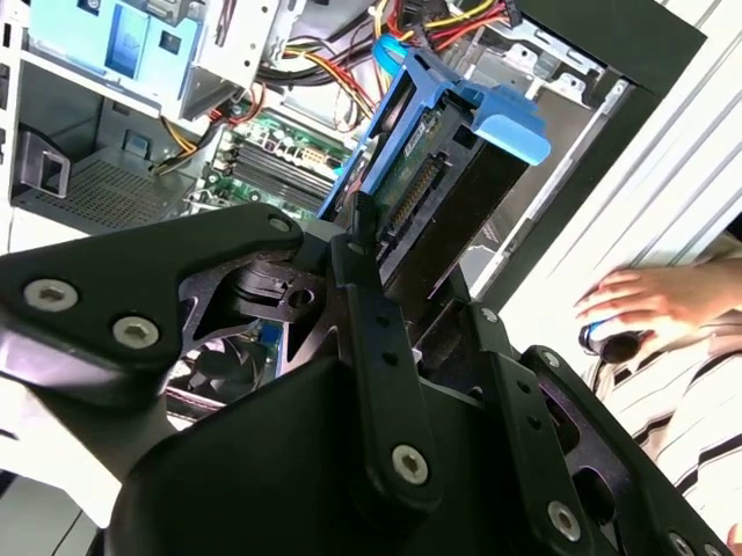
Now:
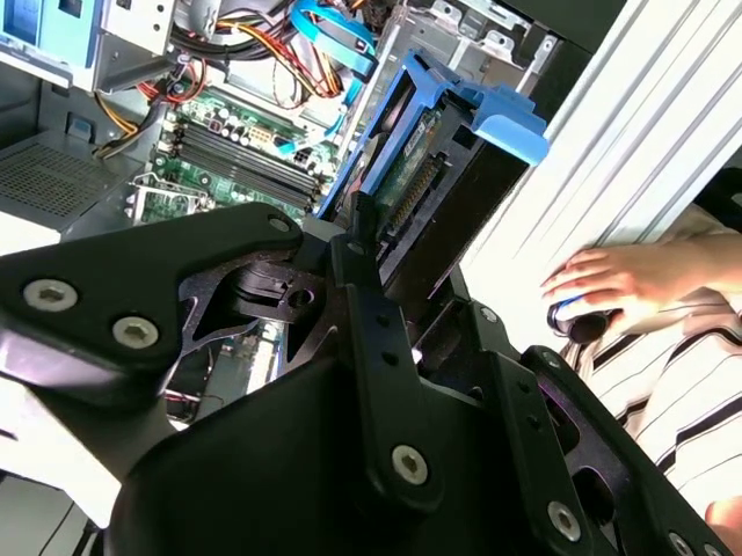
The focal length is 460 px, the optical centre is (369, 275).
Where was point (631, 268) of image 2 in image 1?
[664, 289]
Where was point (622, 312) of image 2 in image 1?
[653, 333]
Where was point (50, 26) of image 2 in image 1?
[148, 61]
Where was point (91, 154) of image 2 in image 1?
[147, 171]
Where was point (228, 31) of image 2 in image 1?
[293, 58]
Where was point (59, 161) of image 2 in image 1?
[120, 178]
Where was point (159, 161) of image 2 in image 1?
[212, 178]
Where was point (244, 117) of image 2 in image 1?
[297, 138]
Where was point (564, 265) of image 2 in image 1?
[596, 286]
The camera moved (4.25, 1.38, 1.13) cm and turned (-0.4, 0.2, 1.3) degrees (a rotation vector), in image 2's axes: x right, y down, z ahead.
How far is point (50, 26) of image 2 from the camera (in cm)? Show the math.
Same point in image 1: (148, 61)
Lens distortion: small
With the camera's turn undone = (148, 61) rotated by (0.4, -0.2, -1.3) degrees = (140, 62)
Shift in x = 140 - 50 = 90 px
Pixels from centre = 140 - 369 = -229 px
Depth = (focal length × move right - pixels from centre × move ahead) / shift = (460 × 4.25 - (-229) × 1.13) / 90 = (1955 - (-258.77)) / 90 = 2213.77 / 90 = 24.6 cm
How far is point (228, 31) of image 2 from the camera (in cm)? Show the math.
Same point in image 1: (293, 58)
Lens distortion: small
With the camera's turn undone = (293, 58) rotated by (0.4, -0.2, -1.3) degrees = (286, 56)
Shift in x = 286 - 228 = 58 px
Pixels from centre = 286 - 369 = -83 px
Depth = (focal length × move right - pixels from centre × move ahead) / shift = (460 × 4.25 - (-83) × 1.13) / 58 = (1955 - (-93.79)) / 58 = 2048.79 / 58 = 35.3 cm
